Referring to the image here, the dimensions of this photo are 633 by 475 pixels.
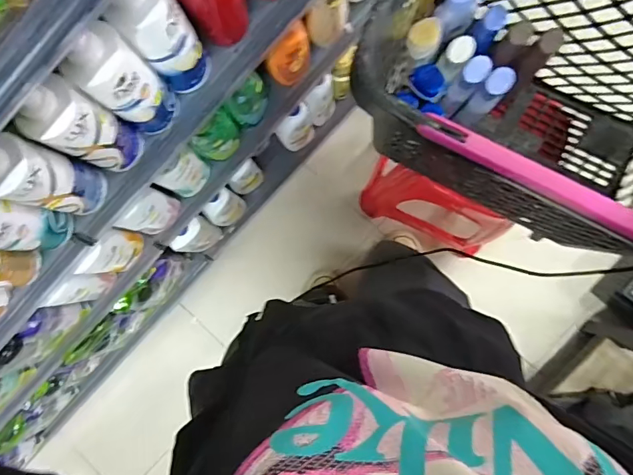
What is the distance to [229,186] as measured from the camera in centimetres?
113.6

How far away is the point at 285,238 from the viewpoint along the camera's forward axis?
1.415 meters

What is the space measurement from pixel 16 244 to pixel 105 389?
95.6cm

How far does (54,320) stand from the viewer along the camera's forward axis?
880mm

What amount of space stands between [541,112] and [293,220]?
0.692m

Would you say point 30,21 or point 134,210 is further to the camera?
point 134,210

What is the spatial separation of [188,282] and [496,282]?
875 mm

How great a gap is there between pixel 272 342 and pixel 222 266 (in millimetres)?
941

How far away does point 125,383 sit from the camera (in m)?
1.376

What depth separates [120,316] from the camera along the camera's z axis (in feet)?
3.601

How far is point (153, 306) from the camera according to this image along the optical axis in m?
1.260

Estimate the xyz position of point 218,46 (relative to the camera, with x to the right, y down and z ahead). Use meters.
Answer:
(-0.144, -0.277, 0.651)

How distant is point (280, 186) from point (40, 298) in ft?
2.518

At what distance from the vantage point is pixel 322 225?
1.420 meters

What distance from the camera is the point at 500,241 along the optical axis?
4.511 feet

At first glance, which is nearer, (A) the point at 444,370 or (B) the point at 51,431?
(A) the point at 444,370

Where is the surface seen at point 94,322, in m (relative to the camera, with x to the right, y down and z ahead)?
(-0.523, 0.199, 1.014)

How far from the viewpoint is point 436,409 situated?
0.334 meters

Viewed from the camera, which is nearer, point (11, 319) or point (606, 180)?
point (11, 319)

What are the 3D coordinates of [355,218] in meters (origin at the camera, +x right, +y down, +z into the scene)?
(0.109, -0.056, 1.409)

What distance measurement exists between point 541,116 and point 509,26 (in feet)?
0.829

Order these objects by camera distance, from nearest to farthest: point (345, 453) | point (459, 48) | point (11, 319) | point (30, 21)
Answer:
point (345, 453), point (30, 21), point (11, 319), point (459, 48)

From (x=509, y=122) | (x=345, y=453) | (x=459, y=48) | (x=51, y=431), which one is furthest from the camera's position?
(x=51, y=431)
